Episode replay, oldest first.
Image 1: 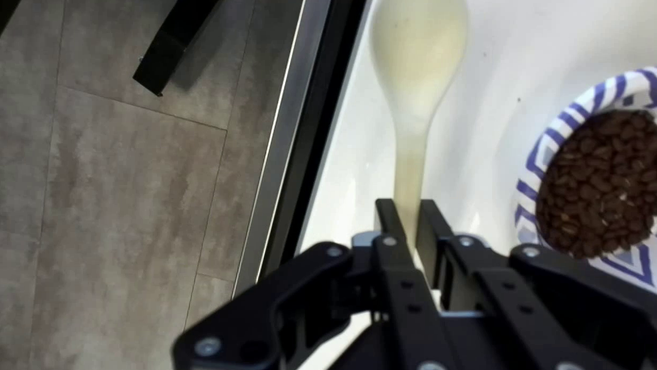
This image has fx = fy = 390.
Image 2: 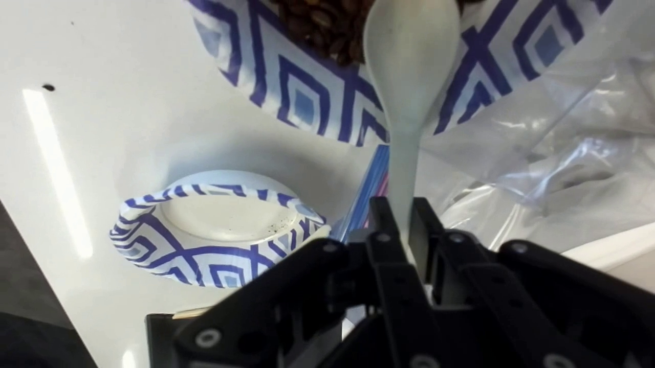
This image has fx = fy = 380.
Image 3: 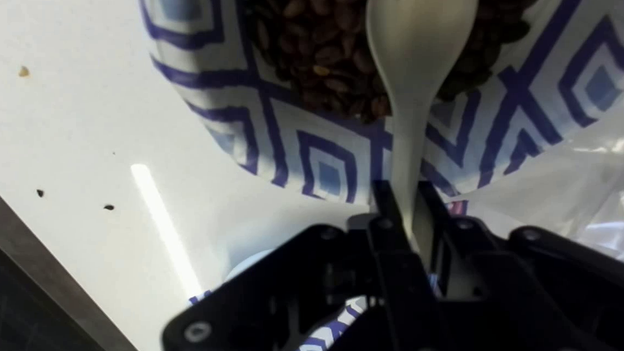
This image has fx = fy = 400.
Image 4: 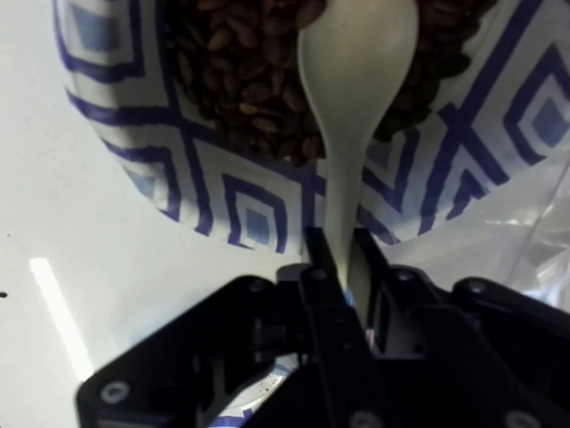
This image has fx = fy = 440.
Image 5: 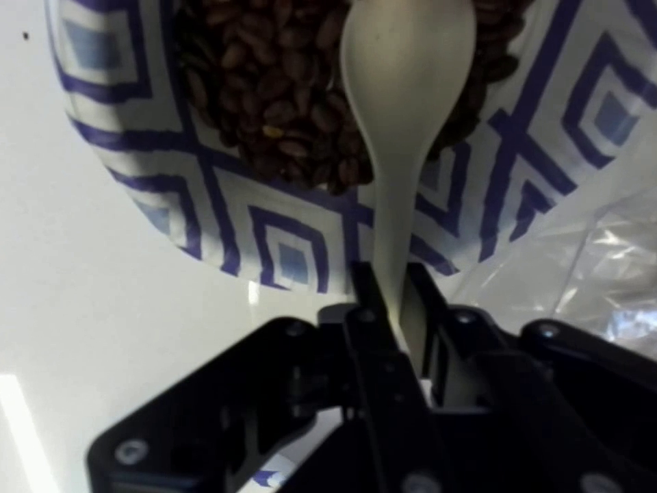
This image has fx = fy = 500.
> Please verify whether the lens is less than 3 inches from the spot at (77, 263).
no
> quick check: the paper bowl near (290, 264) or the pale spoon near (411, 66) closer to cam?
the pale spoon
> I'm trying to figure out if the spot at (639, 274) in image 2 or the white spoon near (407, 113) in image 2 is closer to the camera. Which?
the white spoon near (407, 113) in image 2
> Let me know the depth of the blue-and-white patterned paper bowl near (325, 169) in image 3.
6.3 inches
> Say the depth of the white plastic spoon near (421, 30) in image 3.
5.3 inches
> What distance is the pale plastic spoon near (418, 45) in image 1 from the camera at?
5.0 inches
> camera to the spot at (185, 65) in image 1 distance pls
41.1 inches
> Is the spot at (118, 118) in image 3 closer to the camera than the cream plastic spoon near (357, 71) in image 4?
no
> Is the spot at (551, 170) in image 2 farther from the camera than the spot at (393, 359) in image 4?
yes
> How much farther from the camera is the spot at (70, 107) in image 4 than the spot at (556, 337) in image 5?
1.2 inches
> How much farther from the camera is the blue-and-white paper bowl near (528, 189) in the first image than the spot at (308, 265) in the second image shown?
4.2 inches
